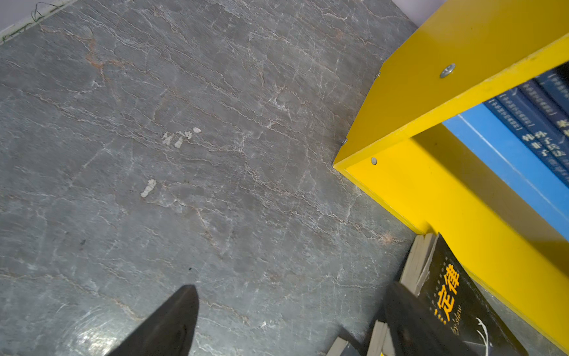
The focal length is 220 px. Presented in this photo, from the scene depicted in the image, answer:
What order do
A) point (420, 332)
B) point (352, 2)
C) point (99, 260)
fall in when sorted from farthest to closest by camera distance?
point (352, 2) > point (99, 260) > point (420, 332)

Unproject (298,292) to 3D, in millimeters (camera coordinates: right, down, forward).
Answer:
(15, 110, 229)

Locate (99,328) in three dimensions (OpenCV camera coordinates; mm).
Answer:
(-144, 109, 175)

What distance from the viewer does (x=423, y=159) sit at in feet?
1.023

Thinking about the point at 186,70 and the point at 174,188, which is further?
the point at 186,70

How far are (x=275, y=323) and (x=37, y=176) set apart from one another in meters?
0.238

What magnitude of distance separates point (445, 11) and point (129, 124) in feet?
1.142

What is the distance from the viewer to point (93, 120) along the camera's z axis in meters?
0.202

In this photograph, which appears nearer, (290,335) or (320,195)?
(290,335)

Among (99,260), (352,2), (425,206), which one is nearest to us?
(99,260)

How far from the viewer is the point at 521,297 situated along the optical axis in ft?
1.066

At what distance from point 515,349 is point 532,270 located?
0.132 m

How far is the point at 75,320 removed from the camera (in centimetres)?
17.2

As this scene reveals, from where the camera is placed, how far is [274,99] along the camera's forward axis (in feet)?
0.876

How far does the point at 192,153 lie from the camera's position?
224mm

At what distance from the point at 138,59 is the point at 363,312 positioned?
13.82 inches

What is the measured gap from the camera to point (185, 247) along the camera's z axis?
0.673 feet

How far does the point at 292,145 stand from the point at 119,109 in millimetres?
177

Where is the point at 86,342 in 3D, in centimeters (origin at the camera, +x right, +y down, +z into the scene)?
(-15.1, 11.7, 17.1)

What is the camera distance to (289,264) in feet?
0.762

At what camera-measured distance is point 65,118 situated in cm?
19.6

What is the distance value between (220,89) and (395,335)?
0.818 feet

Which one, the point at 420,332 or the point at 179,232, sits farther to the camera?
the point at 179,232
